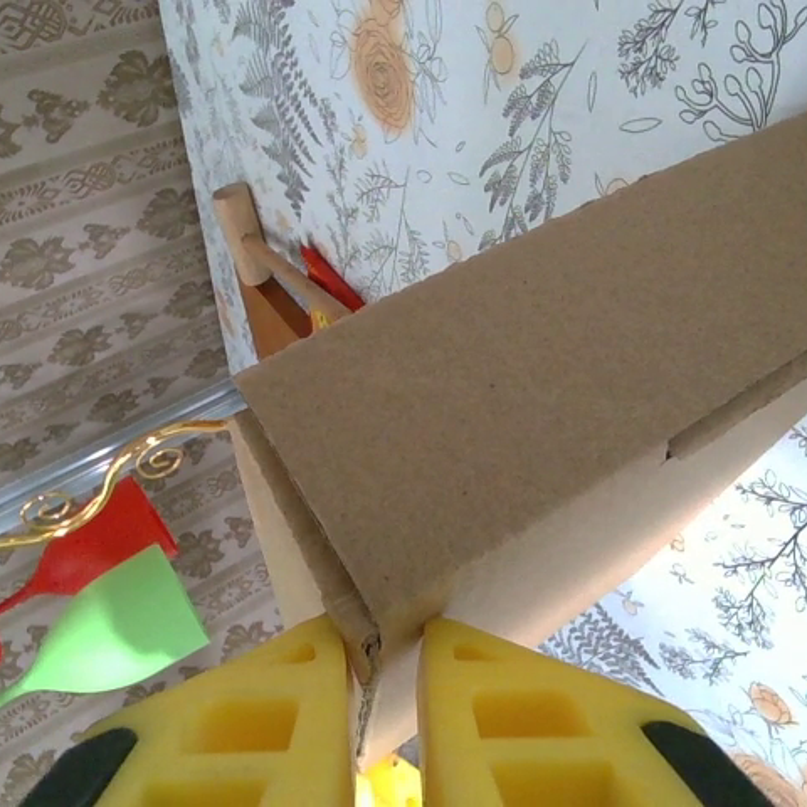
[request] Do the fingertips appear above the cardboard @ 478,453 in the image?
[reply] no
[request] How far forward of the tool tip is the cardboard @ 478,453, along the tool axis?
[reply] 0.4 inches
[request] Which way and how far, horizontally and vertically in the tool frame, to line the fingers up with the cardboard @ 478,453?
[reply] 0.5 inches to the right / 1.1 inches up
